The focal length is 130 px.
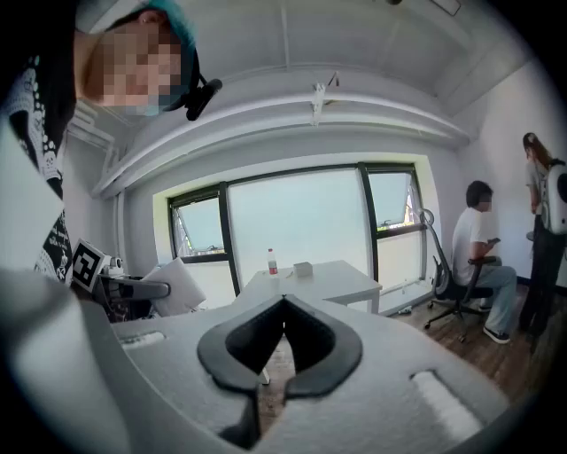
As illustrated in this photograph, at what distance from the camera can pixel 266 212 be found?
154.1 cm

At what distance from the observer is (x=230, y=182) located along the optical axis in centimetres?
149.3

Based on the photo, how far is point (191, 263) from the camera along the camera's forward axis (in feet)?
5.151

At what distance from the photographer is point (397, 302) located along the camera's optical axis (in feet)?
3.866

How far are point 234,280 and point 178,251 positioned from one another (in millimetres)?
962

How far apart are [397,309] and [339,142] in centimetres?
191.2

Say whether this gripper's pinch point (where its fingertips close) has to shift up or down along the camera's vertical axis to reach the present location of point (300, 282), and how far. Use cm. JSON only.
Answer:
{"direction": "down", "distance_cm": 30.3}

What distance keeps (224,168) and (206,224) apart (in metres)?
0.844

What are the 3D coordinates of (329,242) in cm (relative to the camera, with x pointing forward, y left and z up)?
(150.0, -50.8, -17.8)

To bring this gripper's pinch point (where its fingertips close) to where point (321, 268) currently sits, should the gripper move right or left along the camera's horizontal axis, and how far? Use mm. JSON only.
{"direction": "right", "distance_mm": 299}

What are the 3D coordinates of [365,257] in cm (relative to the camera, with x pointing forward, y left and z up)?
(147.2, -97.8, -37.1)

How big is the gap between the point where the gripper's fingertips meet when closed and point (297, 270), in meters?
0.861

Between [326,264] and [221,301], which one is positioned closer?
[326,264]

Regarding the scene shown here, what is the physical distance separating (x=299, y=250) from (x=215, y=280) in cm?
114.0

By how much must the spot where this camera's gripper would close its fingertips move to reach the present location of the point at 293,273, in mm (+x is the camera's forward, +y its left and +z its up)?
(899, -73, -307)

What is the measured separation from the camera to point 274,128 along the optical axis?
1.045 metres

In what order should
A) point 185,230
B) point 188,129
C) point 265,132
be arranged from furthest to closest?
1. point 185,230
2. point 265,132
3. point 188,129

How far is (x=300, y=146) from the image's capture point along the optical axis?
1.170 m

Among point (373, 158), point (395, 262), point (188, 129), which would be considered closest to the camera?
point (188, 129)

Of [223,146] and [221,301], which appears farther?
[221,301]

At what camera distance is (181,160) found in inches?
45.87

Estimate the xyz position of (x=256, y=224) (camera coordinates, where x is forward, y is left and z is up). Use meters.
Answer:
(1.546, 0.336, 0.028)

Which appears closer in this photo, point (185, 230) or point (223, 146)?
point (223, 146)

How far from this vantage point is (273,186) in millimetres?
1542

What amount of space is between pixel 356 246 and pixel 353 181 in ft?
2.582

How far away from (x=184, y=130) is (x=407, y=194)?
268.4cm

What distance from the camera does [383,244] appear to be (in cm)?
144.9
